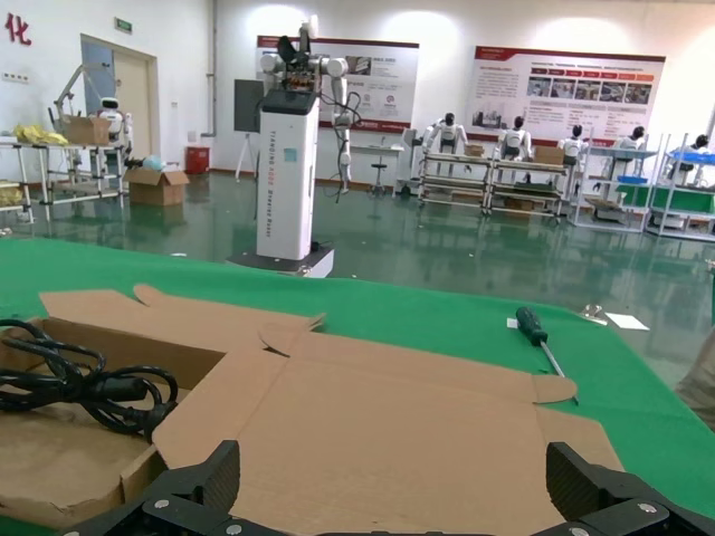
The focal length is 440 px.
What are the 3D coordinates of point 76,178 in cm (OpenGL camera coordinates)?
(-335.1, 109.4, -512.4)

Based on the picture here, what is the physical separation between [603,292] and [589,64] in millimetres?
4062

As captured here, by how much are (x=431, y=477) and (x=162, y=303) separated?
1.649ft

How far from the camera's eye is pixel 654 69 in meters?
5.811

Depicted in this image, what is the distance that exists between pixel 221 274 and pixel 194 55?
7.430 meters

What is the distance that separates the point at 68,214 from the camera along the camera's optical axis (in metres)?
4.493

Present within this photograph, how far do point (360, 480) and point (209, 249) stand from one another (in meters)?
3.767

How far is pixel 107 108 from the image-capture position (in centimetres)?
514.9

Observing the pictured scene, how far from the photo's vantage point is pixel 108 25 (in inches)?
221.08

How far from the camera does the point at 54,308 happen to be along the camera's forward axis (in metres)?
0.490

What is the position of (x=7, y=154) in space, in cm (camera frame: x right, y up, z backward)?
(-356.3, 117.2, -437.0)

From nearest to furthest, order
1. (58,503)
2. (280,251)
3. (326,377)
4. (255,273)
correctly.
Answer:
(58,503), (326,377), (255,273), (280,251)

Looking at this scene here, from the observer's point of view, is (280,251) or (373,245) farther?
(373,245)

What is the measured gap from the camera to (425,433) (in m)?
0.347

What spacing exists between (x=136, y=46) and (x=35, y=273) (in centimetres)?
665.6

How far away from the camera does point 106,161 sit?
17.536 ft

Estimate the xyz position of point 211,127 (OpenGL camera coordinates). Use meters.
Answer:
(-2.503, 2.412, -7.363)

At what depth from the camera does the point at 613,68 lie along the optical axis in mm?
5909

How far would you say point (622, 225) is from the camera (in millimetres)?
5748

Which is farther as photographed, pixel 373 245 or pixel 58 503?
pixel 373 245

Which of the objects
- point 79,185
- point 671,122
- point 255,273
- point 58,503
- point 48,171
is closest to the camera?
point 58,503

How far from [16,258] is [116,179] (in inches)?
208.48
